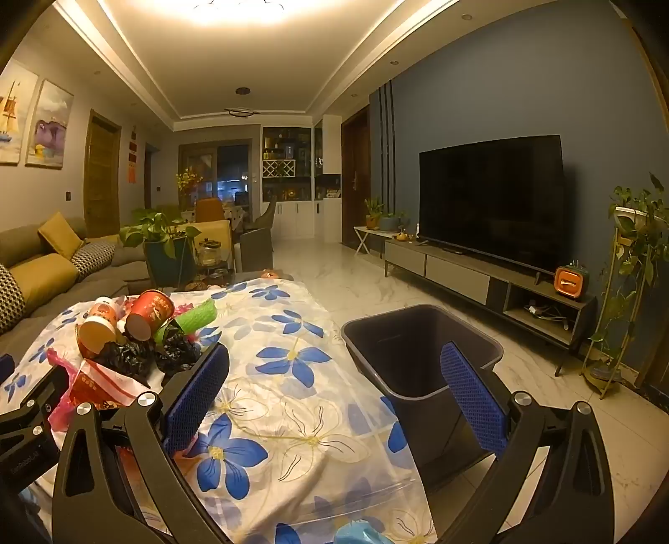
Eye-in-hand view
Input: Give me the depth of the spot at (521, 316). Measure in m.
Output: 1.144 m.
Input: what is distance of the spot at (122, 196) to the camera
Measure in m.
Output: 2.657 m.
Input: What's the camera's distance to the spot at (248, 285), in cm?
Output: 66.3 cm.
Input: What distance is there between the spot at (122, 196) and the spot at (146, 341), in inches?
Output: 147.7 in.
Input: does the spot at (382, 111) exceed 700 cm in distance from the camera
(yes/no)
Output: No.
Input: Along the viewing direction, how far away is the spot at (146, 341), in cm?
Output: 36.8 cm.
